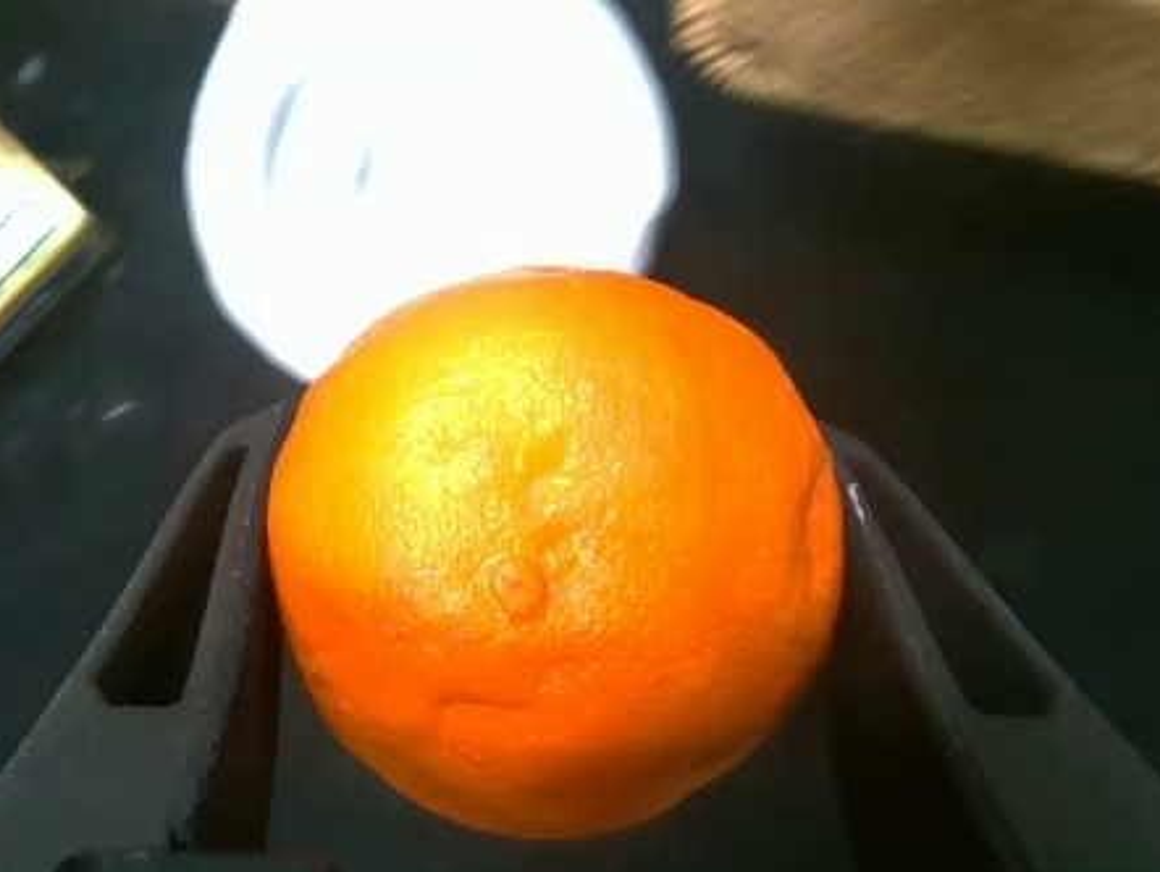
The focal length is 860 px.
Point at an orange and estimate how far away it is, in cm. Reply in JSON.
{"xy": [560, 510], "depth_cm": 8.1}
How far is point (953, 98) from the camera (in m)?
0.201
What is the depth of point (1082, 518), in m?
0.219
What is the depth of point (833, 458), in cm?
11.1
